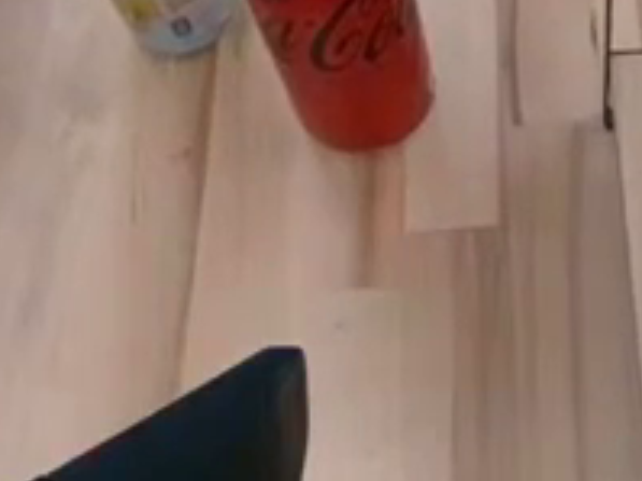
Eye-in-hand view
Q1. In this picture, how far from the camera is the surface at 37,221? (Unit: m)
A1. 0.507 m

Q2. In this picture, how far from the camera is the surface at 211,217? (Unit: m)
A2. 0.489 m

Q3. In this picture, how far from the camera is the surface at 608,321? (Unit: m)
A3. 0.424 m

Q4. In this picture, how far from the camera is the surface at 269,17? (Unit: m)
A4. 0.407 m

Q5. In this picture, how far from the camera is the surface at 204,185? (Unit: m)
A5. 0.497 m

